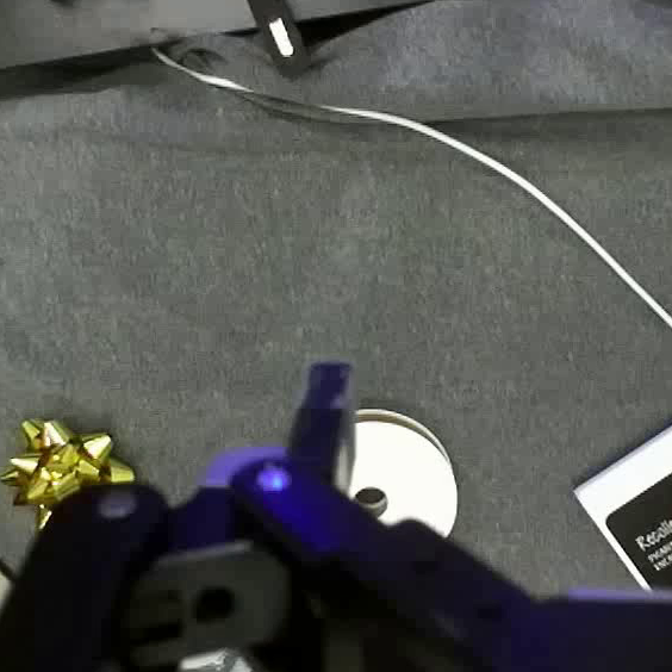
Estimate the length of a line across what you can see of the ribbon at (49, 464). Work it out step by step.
Physical size ≈ 6.3 cm
Edge pixels: (11, 485), (108, 435)
Size in the image = sqrt((108 - 11)^2 + (485 - 435)^2) = 109 px
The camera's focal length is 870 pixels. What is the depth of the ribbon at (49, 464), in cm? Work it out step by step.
Depth = focal length * physical size / size in the image = 870 * 6.3 / 109 = 50.3 cm
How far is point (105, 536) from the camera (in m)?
0.100
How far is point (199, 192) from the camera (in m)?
0.472
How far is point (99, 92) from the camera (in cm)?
45.6
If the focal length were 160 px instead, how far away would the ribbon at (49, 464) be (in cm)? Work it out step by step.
Depth = focal length * physical size / size in the image = 160 * 6.3 / 109 = 9.2 cm
